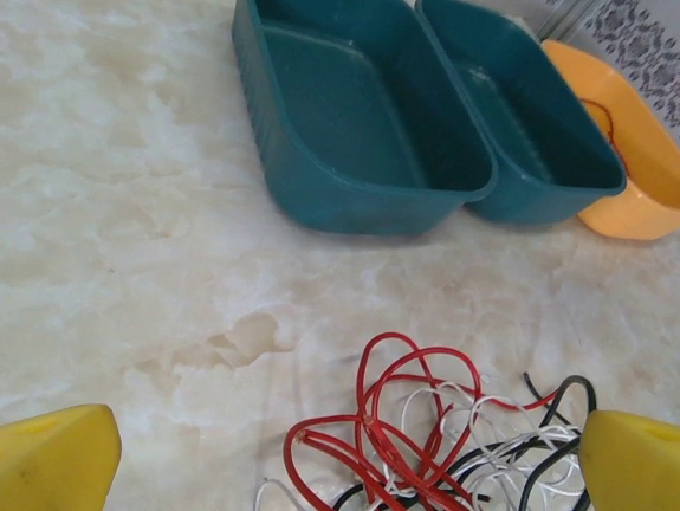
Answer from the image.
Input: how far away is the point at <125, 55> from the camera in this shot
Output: approx. 323 millimeters
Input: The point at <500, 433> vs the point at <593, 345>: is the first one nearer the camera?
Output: yep
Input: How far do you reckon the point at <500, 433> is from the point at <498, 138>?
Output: approx. 307 millimeters
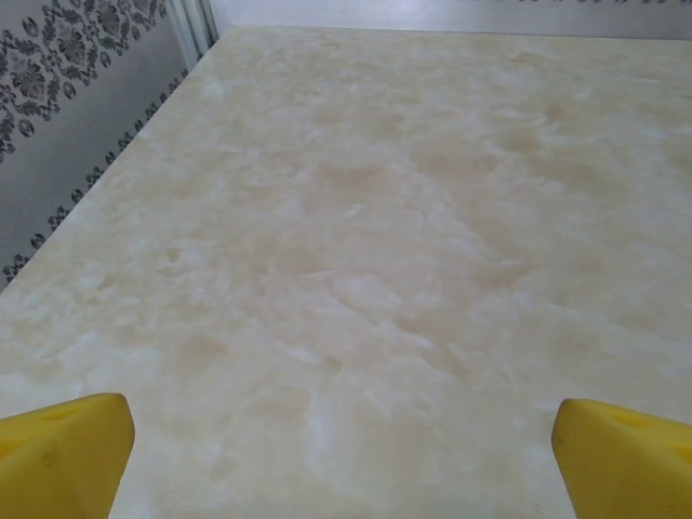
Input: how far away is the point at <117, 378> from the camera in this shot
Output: approx. 249 millimeters
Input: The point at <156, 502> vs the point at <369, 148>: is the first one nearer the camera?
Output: yep
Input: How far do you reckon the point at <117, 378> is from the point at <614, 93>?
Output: approx. 472 millimeters
